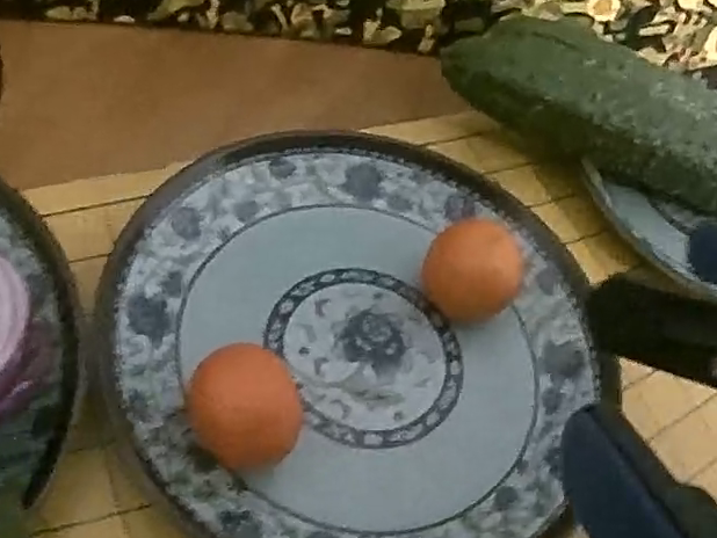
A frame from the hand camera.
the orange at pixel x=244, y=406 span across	30 mm.
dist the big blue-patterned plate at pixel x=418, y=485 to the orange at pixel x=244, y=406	66 mm.
